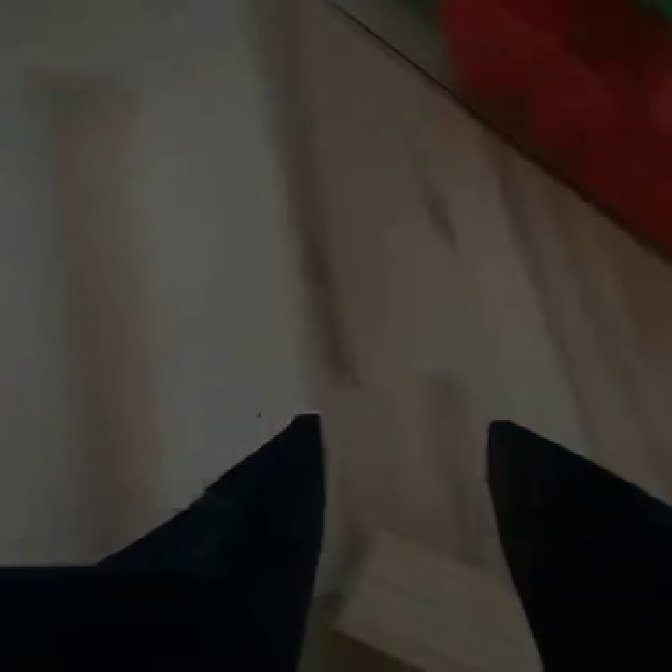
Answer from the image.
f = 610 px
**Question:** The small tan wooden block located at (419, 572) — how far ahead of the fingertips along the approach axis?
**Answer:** Still 1.3 inches.

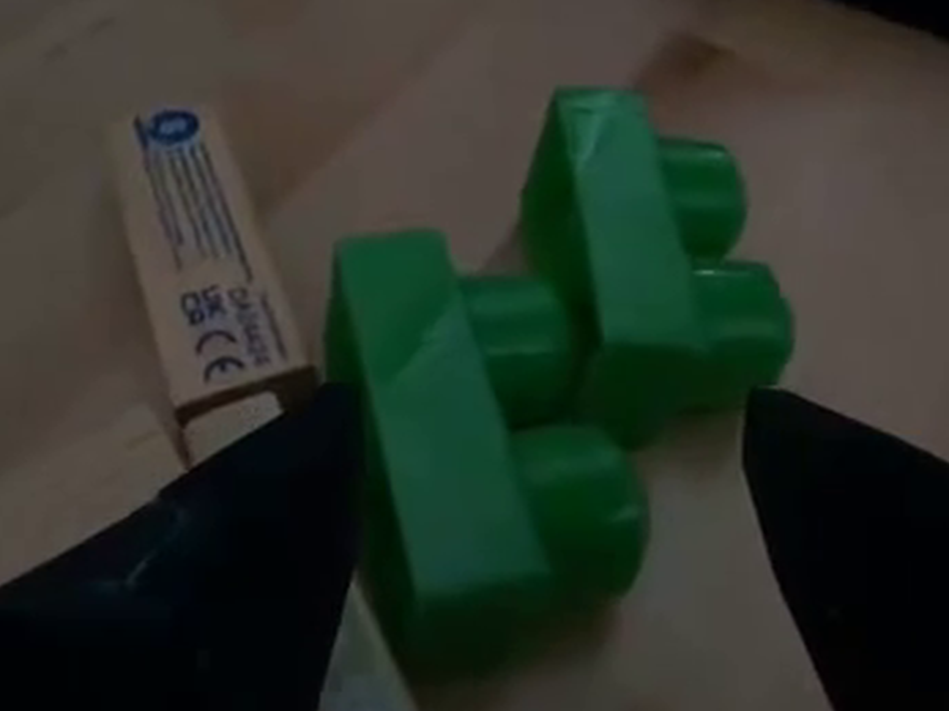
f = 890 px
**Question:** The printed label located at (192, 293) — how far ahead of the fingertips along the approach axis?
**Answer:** Still 2.2 inches.

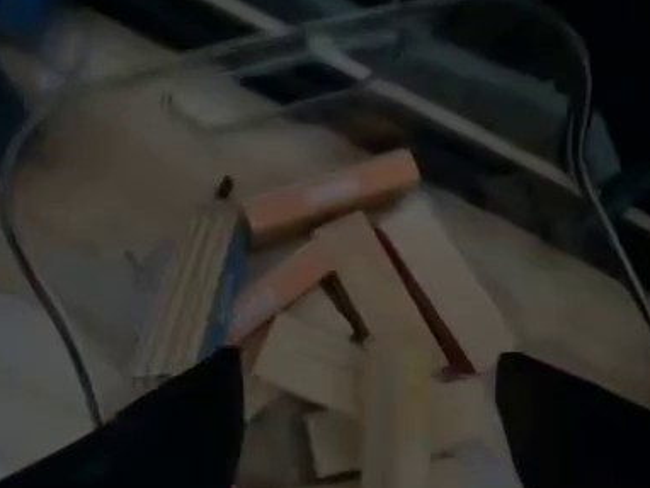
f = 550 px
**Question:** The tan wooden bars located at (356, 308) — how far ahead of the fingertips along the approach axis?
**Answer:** Still 4.4 inches.

